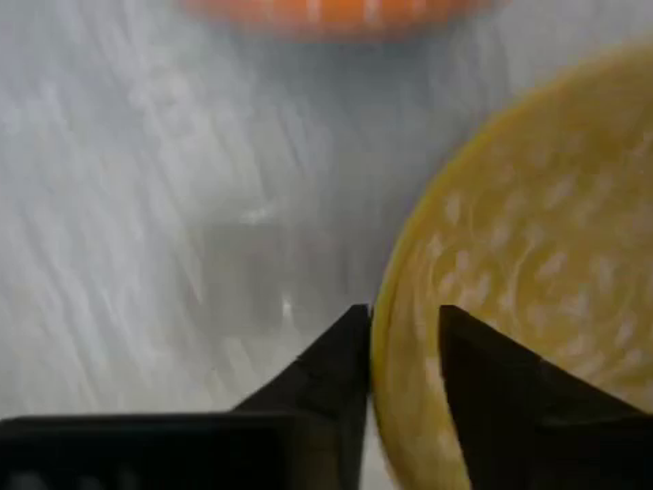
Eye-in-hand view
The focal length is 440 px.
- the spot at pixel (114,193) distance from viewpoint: 14.0 centimetres
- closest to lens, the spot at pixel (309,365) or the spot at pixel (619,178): the spot at pixel (309,365)
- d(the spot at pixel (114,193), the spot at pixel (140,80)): 3.5 centimetres
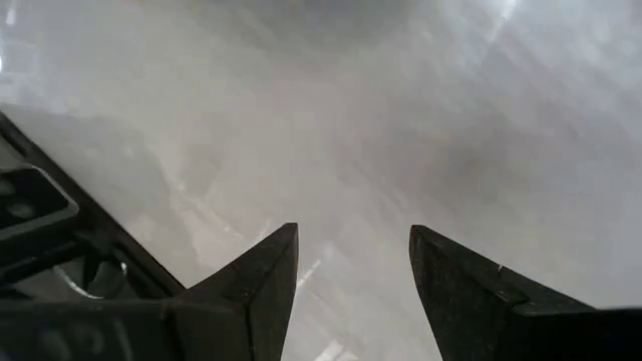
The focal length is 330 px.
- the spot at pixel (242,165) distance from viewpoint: 15.4 centimetres
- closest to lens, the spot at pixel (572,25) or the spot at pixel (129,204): the spot at pixel (572,25)
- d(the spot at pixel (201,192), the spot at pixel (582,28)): 16.4 centimetres
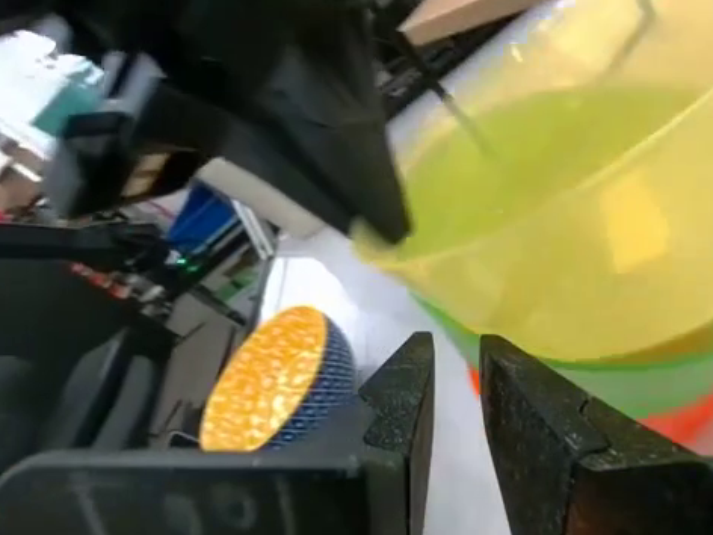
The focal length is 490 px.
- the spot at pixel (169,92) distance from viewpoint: 13.7 centimetres
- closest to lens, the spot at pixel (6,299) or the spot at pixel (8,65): the spot at pixel (6,299)
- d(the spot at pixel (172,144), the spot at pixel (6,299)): 232.7 centimetres
